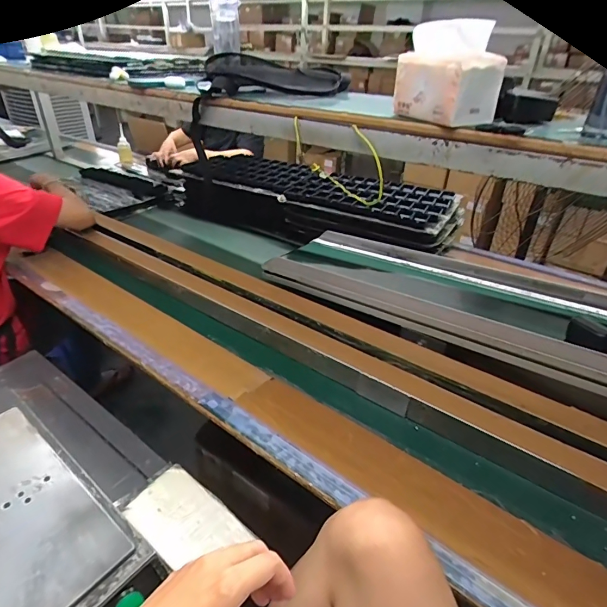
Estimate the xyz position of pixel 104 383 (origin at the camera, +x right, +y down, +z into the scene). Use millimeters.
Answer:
(-830, 333, 1684)

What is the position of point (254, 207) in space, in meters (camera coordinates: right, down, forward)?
(-0.158, -0.308, 1.294)

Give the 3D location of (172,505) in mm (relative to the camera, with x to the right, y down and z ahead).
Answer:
(-200, 308, 617)

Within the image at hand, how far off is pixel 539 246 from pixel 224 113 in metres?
1.246

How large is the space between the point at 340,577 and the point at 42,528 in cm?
37.7

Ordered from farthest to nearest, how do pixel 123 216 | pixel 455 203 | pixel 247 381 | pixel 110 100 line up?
pixel 123 216, pixel 455 203, pixel 110 100, pixel 247 381

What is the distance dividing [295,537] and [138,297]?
644 millimetres

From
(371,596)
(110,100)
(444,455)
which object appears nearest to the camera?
(371,596)

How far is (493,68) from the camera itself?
0.547 metres

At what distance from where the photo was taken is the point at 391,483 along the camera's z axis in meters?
0.570

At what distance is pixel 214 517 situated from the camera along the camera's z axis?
0.603 meters

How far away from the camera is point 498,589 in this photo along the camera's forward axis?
46.1 cm

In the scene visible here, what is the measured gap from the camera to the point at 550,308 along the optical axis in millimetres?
752

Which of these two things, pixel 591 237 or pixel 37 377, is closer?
pixel 37 377

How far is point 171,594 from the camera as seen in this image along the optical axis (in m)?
0.282

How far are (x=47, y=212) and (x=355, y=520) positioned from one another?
100.9 cm

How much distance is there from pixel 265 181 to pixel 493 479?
103.7 centimetres

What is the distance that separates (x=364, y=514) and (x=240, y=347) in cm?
44.3

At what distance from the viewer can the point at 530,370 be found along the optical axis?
0.666 metres

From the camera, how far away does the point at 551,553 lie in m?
0.497

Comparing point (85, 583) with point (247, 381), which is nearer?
point (85, 583)

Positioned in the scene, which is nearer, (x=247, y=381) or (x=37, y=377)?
(x=247, y=381)

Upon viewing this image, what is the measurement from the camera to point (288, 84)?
84.7 cm
